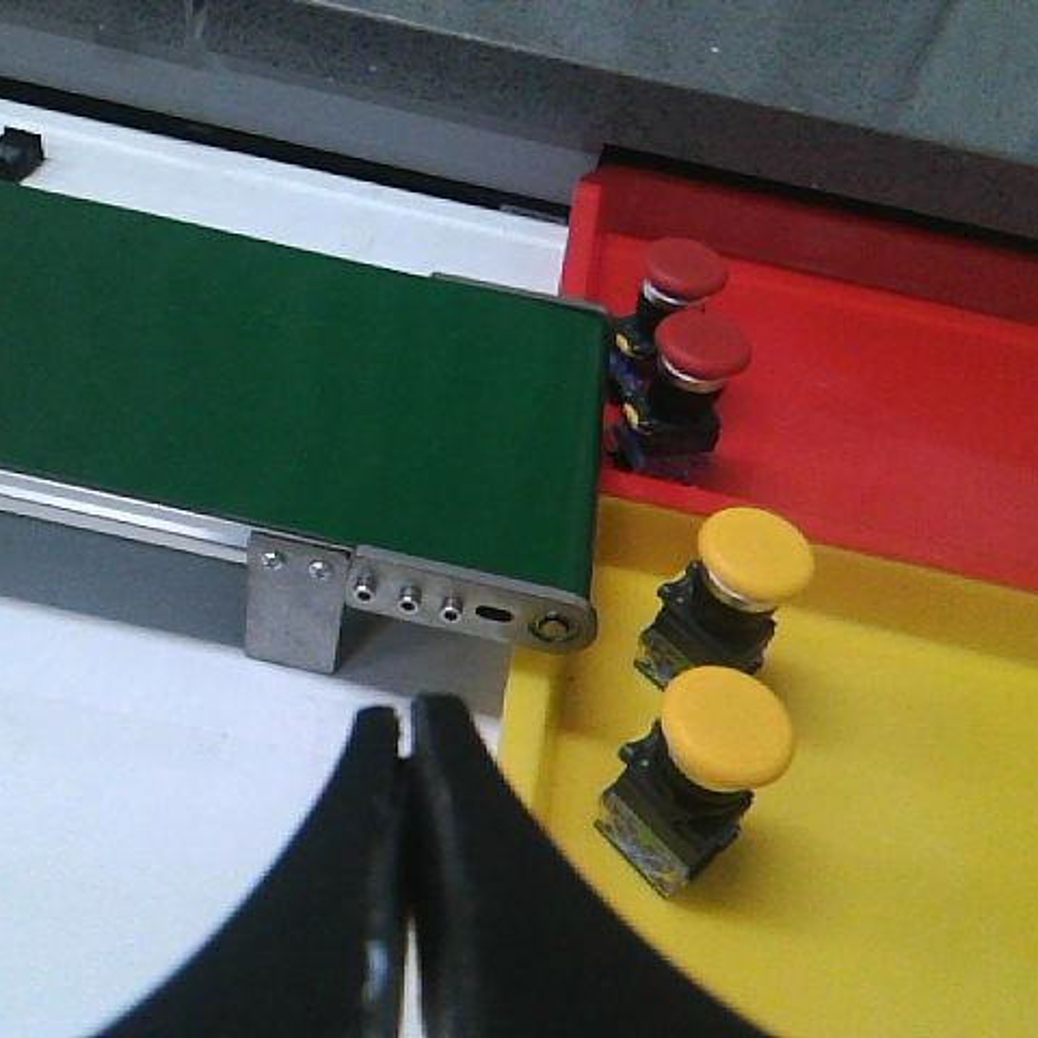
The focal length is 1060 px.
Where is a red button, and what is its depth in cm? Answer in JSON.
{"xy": [686, 269], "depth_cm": 45.4}
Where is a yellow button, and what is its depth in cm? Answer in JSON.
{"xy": [725, 725], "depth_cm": 30.1}
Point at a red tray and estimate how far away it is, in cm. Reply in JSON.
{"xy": [922, 427], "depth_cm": 51.9}
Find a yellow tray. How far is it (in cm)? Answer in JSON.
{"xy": [909, 887], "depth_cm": 35.7}
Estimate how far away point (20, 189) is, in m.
0.44
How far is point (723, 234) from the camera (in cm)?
58.9
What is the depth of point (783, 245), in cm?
58.5
